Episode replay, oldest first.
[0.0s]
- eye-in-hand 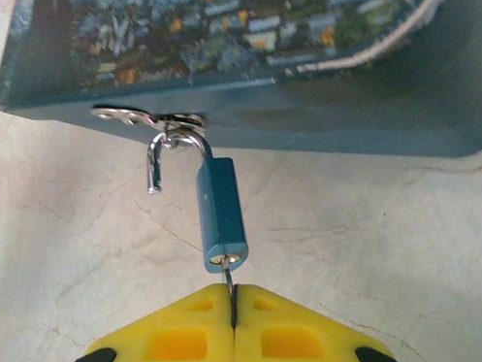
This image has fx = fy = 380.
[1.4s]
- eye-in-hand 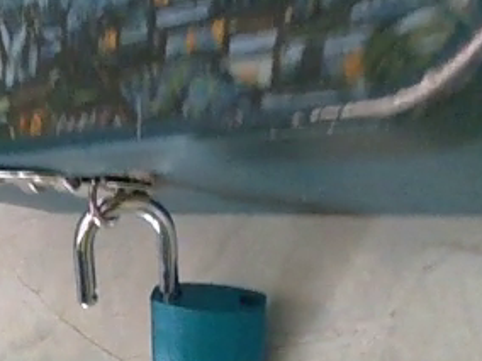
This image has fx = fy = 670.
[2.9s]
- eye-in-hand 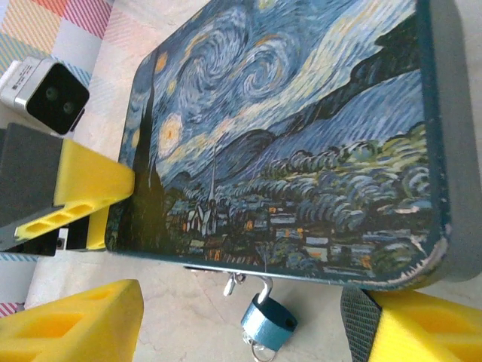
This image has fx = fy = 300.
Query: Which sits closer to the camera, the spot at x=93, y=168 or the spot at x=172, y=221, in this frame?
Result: spot at x=172, y=221
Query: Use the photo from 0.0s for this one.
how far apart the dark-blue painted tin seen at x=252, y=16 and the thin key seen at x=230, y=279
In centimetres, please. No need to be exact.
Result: 6
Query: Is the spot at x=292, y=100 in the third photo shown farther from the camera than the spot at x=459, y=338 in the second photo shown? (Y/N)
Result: N
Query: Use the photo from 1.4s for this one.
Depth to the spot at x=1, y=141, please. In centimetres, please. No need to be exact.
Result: 10
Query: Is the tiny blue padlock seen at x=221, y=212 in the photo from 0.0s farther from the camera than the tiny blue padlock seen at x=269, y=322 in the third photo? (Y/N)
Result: N
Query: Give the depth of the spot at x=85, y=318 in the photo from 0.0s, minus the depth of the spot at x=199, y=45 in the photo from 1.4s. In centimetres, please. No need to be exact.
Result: 14
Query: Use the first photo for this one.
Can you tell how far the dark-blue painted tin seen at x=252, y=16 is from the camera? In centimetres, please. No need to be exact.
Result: 7
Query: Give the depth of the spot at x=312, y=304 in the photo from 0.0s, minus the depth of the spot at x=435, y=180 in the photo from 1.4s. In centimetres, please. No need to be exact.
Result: 4
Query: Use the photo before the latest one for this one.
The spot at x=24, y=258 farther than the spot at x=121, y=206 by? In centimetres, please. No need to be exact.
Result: 9
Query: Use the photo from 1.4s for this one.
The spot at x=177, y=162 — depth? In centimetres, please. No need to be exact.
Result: 10
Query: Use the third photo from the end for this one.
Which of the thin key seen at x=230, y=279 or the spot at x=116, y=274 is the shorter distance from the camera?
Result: thin key seen at x=230, y=279
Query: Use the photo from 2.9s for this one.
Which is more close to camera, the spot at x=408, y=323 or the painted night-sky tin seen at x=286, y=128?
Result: spot at x=408, y=323
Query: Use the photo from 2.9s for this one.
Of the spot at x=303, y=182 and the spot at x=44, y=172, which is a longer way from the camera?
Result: spot at x=44, y=172
